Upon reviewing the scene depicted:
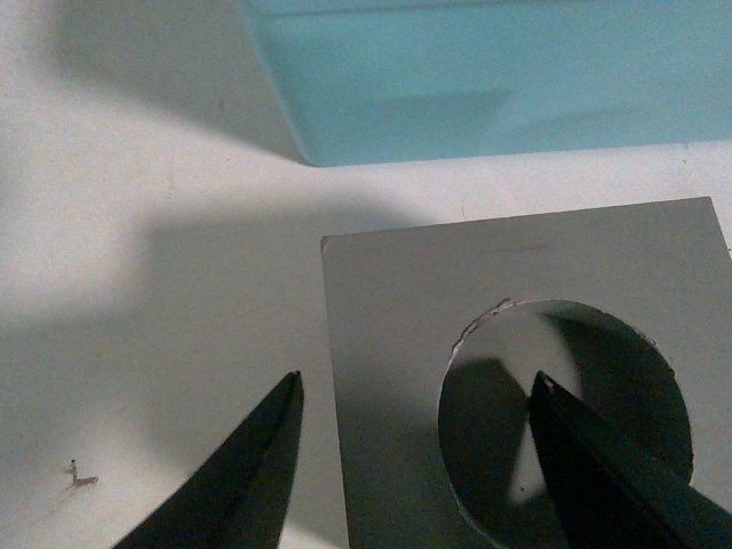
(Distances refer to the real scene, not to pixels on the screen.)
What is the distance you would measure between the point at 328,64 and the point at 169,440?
139 mm

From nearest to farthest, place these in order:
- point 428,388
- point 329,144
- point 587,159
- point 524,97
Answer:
point 428,388
point 524,97
point 329,144
point 587,159

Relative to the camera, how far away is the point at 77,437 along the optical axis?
0.543 feet

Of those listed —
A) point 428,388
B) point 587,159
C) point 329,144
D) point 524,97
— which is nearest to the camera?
point 428,388

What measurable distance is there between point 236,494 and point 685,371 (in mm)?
90

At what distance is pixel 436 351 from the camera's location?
0.093m

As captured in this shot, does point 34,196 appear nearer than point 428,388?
No

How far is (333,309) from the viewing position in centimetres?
9.6

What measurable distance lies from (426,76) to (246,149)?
93mm

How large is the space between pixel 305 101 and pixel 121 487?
14.8 cm

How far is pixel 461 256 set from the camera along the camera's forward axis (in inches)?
3.85

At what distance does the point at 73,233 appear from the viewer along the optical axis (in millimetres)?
184

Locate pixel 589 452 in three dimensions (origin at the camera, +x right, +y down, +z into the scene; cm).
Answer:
(3.8, 2.9, 7.7)

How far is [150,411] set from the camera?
0.168m

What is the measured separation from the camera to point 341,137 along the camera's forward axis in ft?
0.548

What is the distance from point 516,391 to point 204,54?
19.7 centimetres

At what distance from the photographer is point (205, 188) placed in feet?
0.623

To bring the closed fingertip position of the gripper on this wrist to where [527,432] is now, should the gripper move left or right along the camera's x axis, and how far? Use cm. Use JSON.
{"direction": "right", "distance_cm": 2.7}

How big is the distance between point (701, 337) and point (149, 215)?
7.40 inches

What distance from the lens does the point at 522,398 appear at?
0.335ft

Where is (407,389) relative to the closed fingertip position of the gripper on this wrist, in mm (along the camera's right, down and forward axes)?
(-1, 0, -11)

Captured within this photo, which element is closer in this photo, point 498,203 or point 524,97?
point 524,97

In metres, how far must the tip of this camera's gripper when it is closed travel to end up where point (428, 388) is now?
0.011

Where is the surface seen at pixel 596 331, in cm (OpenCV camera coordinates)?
(5.2, 1.1, 10.3)

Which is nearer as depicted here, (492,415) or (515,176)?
(492,415)

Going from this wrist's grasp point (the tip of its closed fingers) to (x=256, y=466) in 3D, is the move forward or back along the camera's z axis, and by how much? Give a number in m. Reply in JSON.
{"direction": "back", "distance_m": 0.030}

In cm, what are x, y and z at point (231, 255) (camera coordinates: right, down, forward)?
(-5.4, -1.0, 18.3)
